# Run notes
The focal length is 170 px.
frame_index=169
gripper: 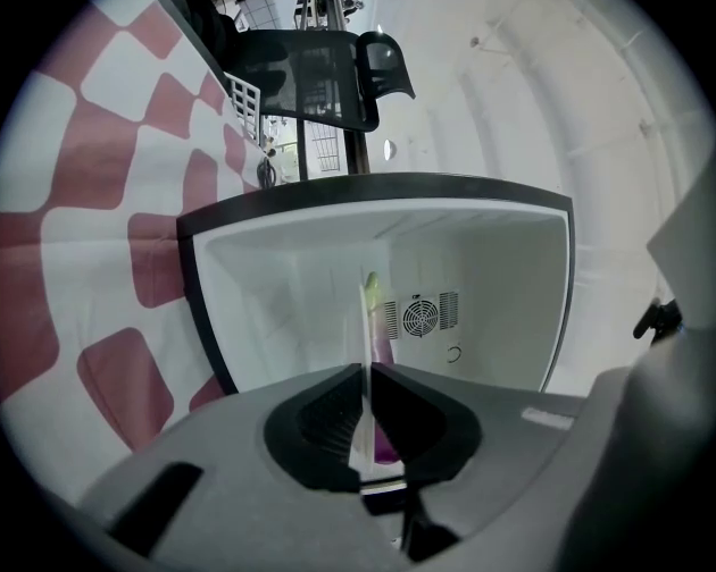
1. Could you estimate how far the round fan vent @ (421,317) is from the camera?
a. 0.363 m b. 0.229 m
a. 0.363 m
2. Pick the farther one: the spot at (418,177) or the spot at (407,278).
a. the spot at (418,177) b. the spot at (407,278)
b. the spot at (407,278)
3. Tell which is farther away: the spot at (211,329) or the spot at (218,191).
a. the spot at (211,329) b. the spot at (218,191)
b. the spot at (218,191)
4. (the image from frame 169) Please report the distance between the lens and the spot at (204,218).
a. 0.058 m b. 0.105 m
b. 0.105 m
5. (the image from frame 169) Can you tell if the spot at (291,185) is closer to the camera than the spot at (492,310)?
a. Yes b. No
a. Yes
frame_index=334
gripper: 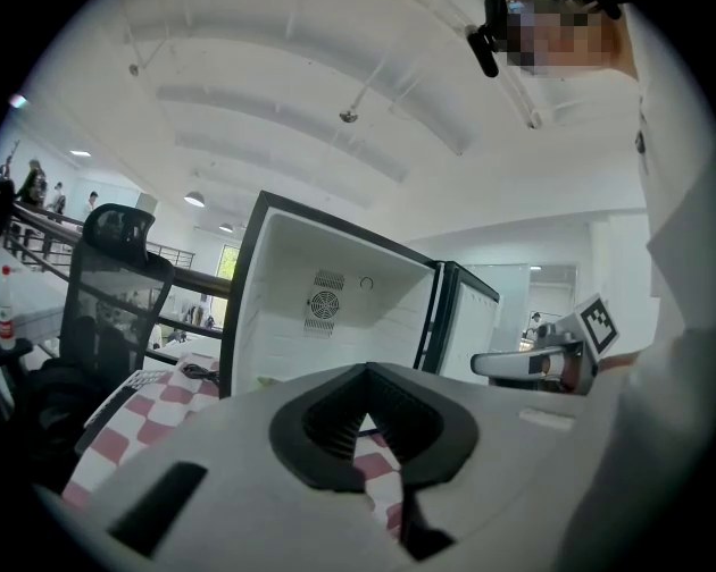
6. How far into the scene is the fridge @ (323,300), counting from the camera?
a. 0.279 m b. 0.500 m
b. 0.500 m
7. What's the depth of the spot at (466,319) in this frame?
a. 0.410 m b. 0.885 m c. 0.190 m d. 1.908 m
a. 0.410 m
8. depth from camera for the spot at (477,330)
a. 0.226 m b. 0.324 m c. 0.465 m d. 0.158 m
c. 0.465 m
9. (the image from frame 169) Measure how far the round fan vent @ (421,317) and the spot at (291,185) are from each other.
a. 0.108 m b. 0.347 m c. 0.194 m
b. 0.347 m
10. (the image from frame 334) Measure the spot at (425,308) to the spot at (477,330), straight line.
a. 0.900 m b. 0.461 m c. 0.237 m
c. 0.237 m
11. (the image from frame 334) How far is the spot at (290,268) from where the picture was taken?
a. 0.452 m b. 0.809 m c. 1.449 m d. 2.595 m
a. 0.452 m
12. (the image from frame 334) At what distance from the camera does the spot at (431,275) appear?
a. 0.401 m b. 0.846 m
a. 0.401 m
